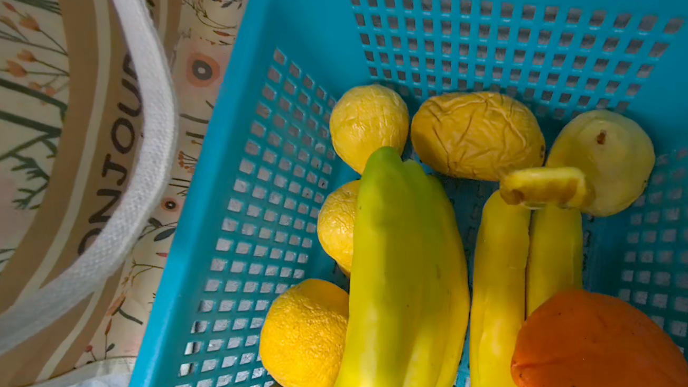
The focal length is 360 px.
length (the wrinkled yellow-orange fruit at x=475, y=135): 7.8 centimeters.
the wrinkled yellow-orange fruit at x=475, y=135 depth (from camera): 20.6 centimeters.
